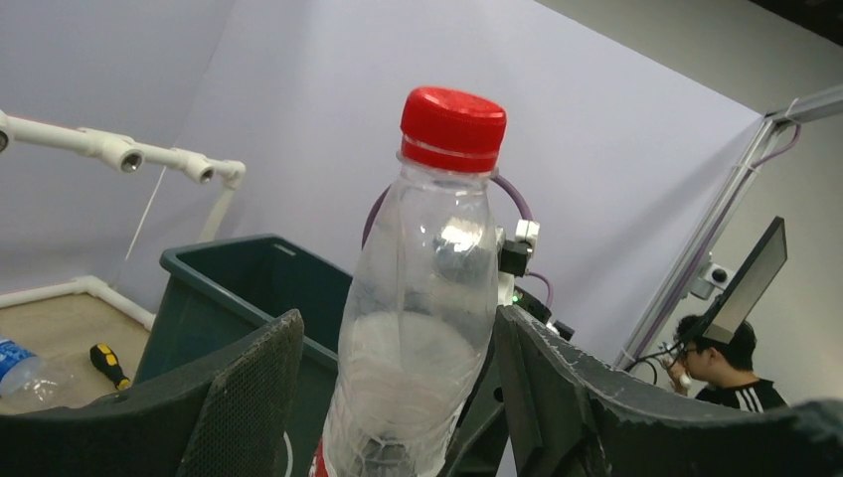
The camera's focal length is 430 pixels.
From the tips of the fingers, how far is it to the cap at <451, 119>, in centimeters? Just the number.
6.6

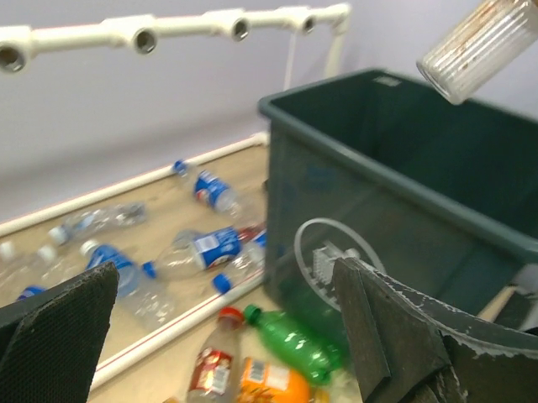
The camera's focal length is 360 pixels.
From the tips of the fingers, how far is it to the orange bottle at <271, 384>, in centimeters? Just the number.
36.3

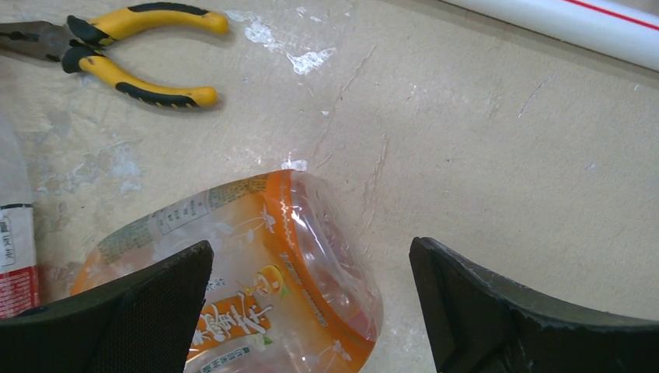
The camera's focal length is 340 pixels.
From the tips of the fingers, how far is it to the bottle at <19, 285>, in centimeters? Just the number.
18.2

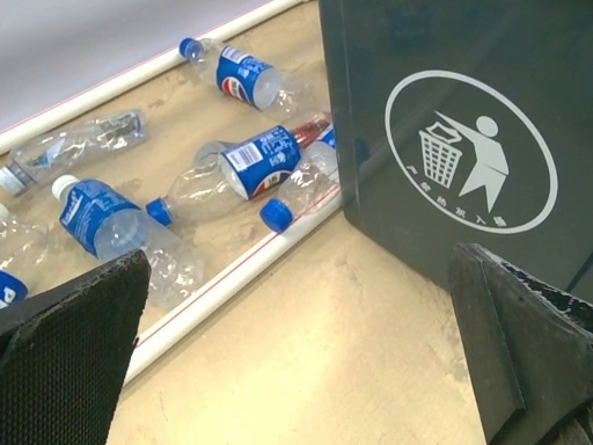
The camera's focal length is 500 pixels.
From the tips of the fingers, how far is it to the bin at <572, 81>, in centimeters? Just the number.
17.7

